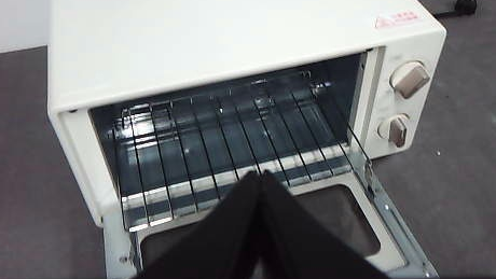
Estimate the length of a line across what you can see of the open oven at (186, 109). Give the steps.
True size ≈ 36.8 cm
Opposite edges: (47, 111), (423, 107)
Apparent size = √((423 - 47)² + (111 - 107)²) = 376 px
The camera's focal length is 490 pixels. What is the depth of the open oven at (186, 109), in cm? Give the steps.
Distance from the camera = focal length · true size / apparent size = 490 · 36.8 / 376 = 48.0 cm
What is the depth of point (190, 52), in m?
0.43
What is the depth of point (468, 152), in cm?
61.1
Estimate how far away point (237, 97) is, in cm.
63.1
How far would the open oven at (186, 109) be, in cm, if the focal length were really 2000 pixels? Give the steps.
Distance from the camera = focal length · true size / apparent size = 2000 · 36.8 / 376 = 195.7 cm
